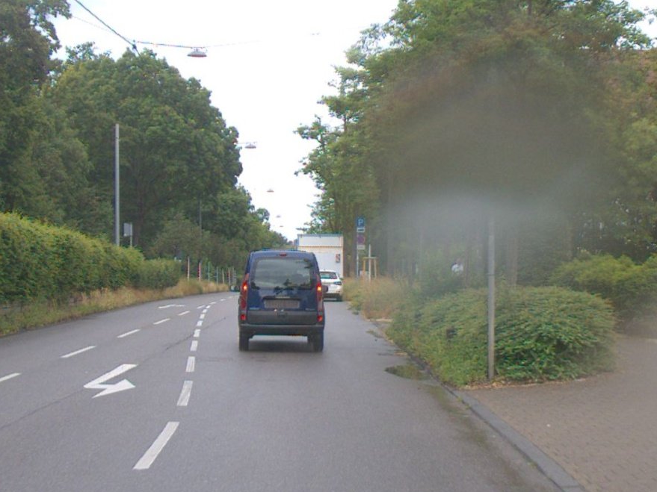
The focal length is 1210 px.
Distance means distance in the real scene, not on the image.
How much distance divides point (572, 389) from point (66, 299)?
87.8ft

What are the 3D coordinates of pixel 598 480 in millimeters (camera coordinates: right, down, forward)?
(1927, 1593, 8528)

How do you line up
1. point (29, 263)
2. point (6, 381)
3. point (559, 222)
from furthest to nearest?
1. point (559, 222)
2. point (29, 263)
3. point (6, 381)

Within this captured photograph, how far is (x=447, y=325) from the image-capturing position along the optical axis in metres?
19.7

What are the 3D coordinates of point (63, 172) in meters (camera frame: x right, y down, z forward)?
(-14.76, -3.92, 67.90)

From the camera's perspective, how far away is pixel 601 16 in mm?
16909

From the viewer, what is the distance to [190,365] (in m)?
19.5

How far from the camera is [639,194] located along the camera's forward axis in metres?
38.7

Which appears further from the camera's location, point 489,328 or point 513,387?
point 489,328

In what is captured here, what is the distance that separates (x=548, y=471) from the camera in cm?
912

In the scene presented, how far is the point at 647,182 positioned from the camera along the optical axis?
38.3 m

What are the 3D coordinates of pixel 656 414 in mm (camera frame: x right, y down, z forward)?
(3123, 1532, 11370)

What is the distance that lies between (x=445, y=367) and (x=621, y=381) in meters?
3.40

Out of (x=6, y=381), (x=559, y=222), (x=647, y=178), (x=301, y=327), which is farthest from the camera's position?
(x=647, y=178)

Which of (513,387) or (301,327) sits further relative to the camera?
(301,327)

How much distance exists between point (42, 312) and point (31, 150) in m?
29.8

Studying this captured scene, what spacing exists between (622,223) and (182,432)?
29.4 m

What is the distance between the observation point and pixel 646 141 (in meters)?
38.6

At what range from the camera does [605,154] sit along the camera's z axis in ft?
126

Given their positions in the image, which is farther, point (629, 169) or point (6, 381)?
point (629, 169)

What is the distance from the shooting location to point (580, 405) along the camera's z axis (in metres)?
12.6

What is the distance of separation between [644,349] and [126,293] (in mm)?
34202

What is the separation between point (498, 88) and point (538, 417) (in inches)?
338
